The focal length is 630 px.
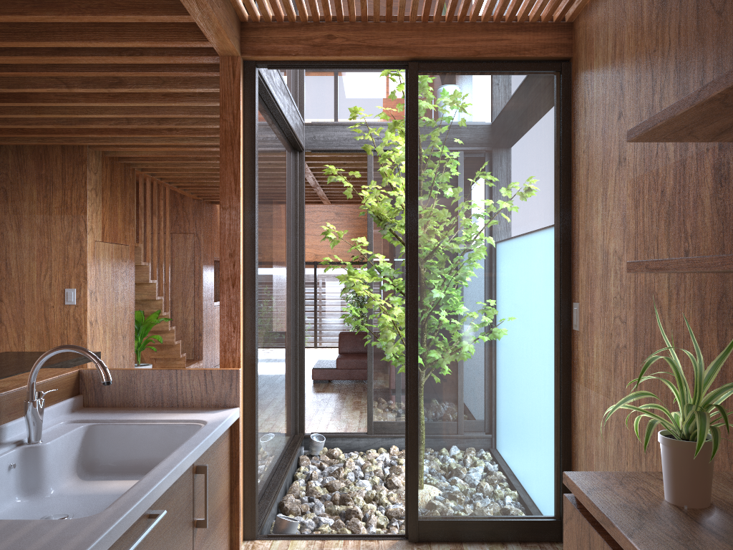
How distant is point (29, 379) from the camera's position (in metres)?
1.75

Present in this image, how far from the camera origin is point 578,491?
1.46m

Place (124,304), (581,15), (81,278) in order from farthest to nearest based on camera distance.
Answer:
(124,304), (81,278), (581,15)

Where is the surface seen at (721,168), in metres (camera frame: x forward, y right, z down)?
(1.69, 0.92, -0.29)

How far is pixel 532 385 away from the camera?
3.01 m

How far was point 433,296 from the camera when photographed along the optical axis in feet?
9.88

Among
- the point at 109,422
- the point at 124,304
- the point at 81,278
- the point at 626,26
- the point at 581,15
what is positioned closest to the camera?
the point at 109,422

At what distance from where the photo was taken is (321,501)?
3.93 meters

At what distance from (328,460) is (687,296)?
3.39 metres

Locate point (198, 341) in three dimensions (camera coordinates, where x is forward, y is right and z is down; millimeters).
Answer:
(8401, -2360, 838)

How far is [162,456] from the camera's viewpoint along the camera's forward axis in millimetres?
1994

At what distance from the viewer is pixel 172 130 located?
4.61m

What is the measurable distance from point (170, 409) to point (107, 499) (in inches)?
18.0

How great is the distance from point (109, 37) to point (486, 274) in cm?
200

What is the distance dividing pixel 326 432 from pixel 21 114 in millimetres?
3160

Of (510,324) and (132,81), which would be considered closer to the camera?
(510,324)

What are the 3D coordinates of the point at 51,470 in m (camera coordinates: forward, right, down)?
(1.78, -0.91, 0.54)

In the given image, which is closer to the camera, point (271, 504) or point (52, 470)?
point (52, 470)

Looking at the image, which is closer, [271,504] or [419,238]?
[419,238]

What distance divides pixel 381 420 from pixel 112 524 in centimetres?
403

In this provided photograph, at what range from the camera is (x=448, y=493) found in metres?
3.01

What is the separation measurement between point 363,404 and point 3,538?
5314mm

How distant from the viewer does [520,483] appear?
3012mm
